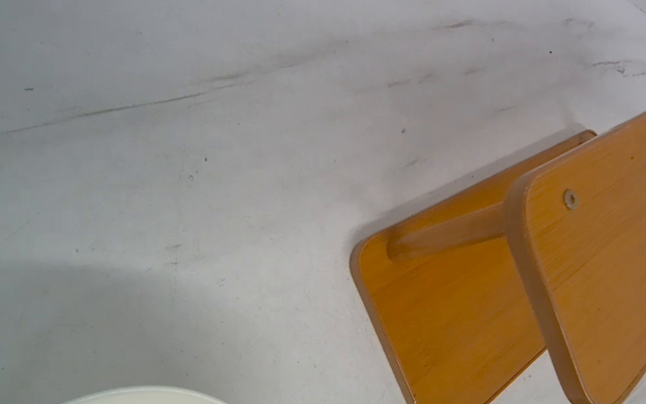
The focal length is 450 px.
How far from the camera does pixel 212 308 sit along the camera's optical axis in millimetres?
244

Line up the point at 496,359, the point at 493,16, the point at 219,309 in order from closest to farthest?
the point at 219,309 < the point at 496,359 < the point at 493,16

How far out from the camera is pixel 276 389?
0.245 metres

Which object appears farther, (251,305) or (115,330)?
(251,305)

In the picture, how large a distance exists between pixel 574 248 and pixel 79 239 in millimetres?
218

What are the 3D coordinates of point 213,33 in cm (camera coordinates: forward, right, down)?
(28.1, -5.6, -8.5)

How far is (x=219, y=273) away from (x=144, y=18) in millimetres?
128

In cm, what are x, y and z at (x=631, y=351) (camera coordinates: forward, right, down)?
(16.2, 13.0, 5.8)

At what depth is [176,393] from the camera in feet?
0.557

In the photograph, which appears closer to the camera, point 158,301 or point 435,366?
point 158,301

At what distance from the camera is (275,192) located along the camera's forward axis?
0.894ft

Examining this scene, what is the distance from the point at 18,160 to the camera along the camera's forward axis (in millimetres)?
230

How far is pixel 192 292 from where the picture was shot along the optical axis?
0.794 feet

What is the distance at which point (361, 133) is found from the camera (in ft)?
1.001

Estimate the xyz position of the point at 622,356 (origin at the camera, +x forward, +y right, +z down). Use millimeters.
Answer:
(159, 123, 59)

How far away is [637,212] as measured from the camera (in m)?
0.181

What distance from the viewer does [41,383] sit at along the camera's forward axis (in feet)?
0.692

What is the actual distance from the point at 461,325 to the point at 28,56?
268 mm

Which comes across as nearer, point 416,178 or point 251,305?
point 251,305

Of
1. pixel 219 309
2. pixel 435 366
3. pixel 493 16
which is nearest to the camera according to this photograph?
pixel 219 309

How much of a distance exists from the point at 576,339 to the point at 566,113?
318mm

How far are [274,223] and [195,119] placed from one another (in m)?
0.065

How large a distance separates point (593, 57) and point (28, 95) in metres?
0.469
